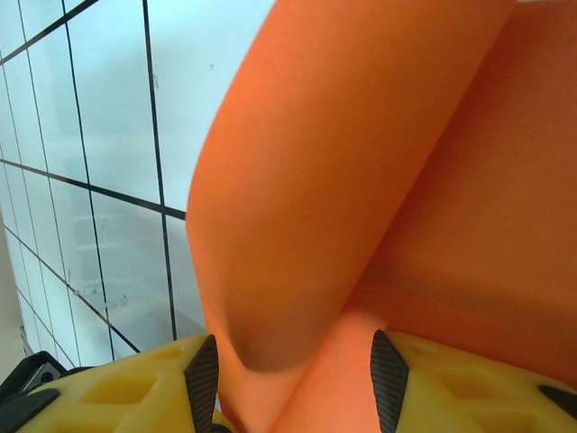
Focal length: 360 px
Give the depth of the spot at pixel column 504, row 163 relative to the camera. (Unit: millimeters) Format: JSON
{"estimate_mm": 67}
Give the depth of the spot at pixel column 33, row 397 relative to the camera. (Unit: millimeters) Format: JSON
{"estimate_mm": 63}
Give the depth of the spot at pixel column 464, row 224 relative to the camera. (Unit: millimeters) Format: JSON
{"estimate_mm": 74}
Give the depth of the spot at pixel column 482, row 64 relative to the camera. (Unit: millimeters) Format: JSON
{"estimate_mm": 66}
